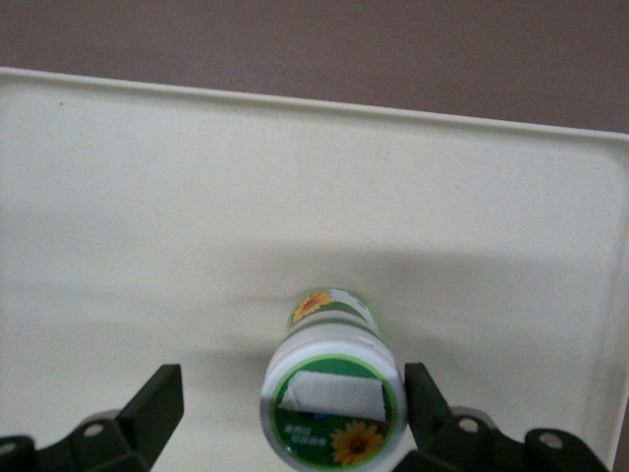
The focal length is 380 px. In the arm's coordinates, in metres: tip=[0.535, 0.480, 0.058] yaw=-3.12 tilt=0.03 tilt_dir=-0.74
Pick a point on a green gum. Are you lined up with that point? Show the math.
Green gum: pixel (334, 402)
Spot straight below the gripper: (295, 366)
Error right in the picture ≈ 0.016 m
Error up in the picture ≈ -0.005 m
Picture right, in the arm's axes = (cos(yaw), sin(yaw)) = (cos(-3.12), sin(-3.12)) = (-1.000, -0.022)
Picture up, in the arm's axes = (-sin(yaw), cos(yaw)) = (0.022, -1.000)
Move = error right * picture right + error up * picture up = 0.016 * (-1.000, -0.022) + (-0.005) * (0.022, -1.000) = (-0.016, 0.005) m
Goal = tip + move = (0.535, 0.480) + (-0.016, 0.005) = (0.519, 0.485) m
Length of the move = sqrt((-0.016)^2 + 0.005^2) = 0.017 m
Lined up (within 0.02 m)? 0.017 < 0.02, so yes
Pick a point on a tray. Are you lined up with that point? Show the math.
Tray: pixel (138, 226)
Spot straight below the gripper: (295, 366)
Error right in the picture ≈ -0.092 m
Error up in the picture ≈ 0.055 m
Picture right, in the arm's axes = (cos(yaw), sin(yaw)) = (cos(-3.12), sin(-3.12)) = (-1.000, -0.022)
Picture up, in the arm's axes = (-sin(yaw), cos(yaw)) = (0.022, -1.000)
Move = error right * picture right + error up * picture up = -0.092 * (-1.000, -0.022) + 0.055 * (0.022, -1.000) = (0.093, -0.053) m
Goal = tip + move = (0.535, 0.480) + (0.093, -0.053) = (0.628, 0.427) m
Length of the move = sqrt(0.093^2 + (-0.053)^2) = 0.107 m
Lined up (within 0.02 m)? 0.107 >= 0.02, so no
